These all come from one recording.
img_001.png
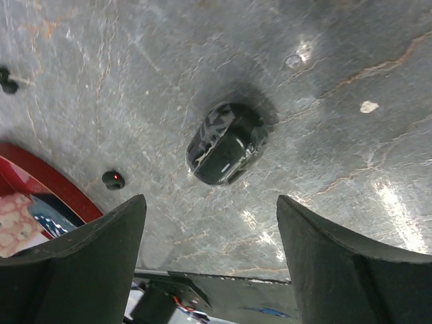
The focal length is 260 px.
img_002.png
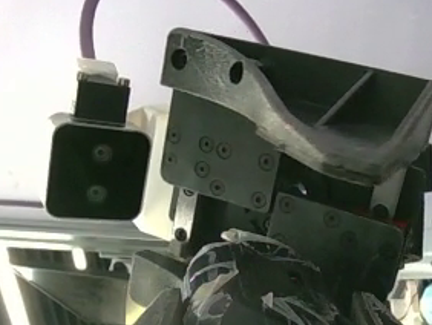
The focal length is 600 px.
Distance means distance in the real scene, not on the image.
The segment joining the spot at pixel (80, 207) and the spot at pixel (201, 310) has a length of 14.2 cm.
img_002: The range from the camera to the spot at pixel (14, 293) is 360.5 cm.
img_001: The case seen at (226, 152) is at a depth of 14.9 cm.
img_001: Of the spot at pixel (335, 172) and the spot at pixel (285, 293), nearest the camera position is the spot at pixel (335, 172).
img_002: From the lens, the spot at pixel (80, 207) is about 26.2 cm away.
